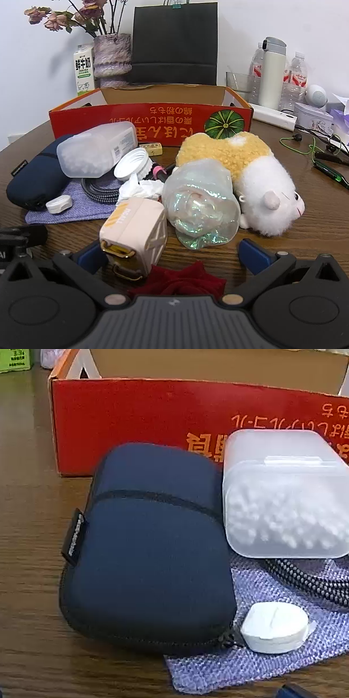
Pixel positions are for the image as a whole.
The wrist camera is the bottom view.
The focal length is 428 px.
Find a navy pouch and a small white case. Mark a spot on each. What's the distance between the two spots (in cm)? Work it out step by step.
Navy pouch: pixel (151, 549), depth ≈ 17.4 cm
Small white case: pixel (276, 626), depth ≈ 16.6 cm
Gap across the image ≈ 5.9 cm
Depth gap = 17.4 - 16.6 = 0.8 cm
Straight-line distance = √(gap across the image² + depth gap²) = √(5.9² + 0.8²) = 6.0 cm
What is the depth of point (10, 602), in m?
0.20
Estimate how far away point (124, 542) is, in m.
0.18
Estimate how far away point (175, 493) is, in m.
0.20
